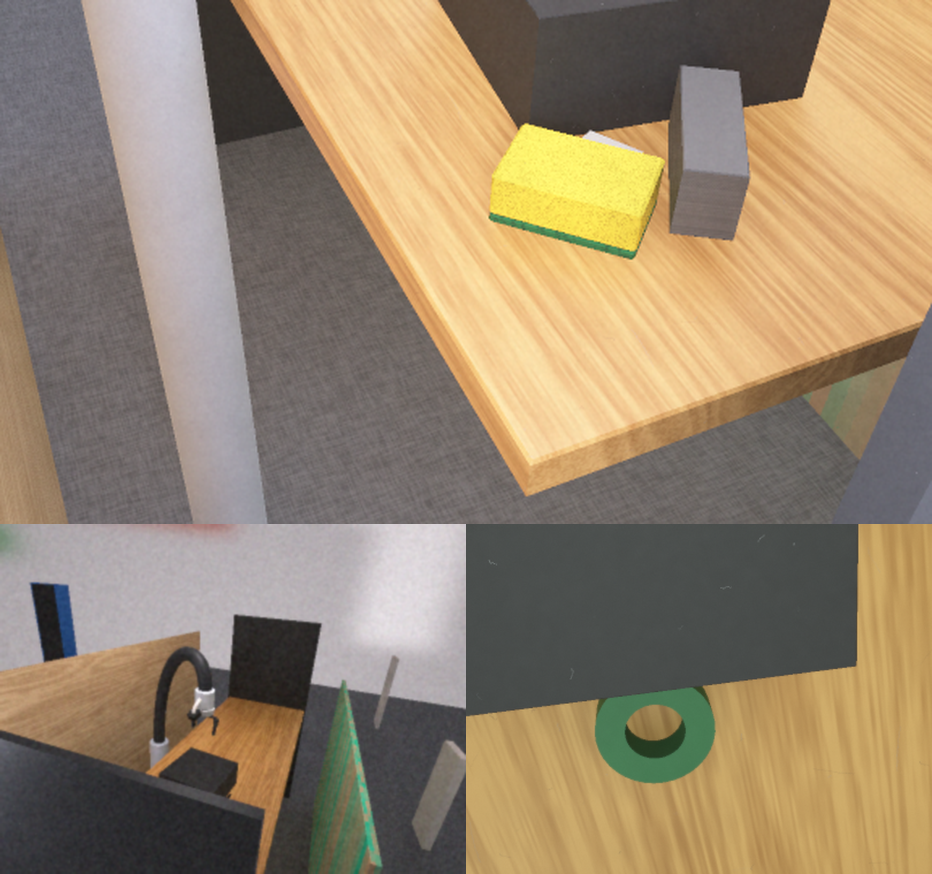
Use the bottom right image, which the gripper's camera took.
The estimated depth of the box at x=537, y=526 from the camera is 18.1 cm.
In this image, the depth of the spot at x=542, y=768 is roughly 33.3 cm.
Looking through the camera, the spot at x=762, y=587 is about 19.9 cm away.
The scene depth at the spot at x=474, y=847 is 35.1 cm.
Looking at the spot at x=498, y=611 and the spot at x=648, y=701, the one further back is the spot at x=648, y=701.
The estimated depth of the spot at x=605, y=851 from the camera is 36.3 cm.
Measured from the camera, the spot at x=613, y=554 is 18.8 cm away.
The box at x=537, y=526 and the spot at x=613, y=554 are 2.6 cm apart.
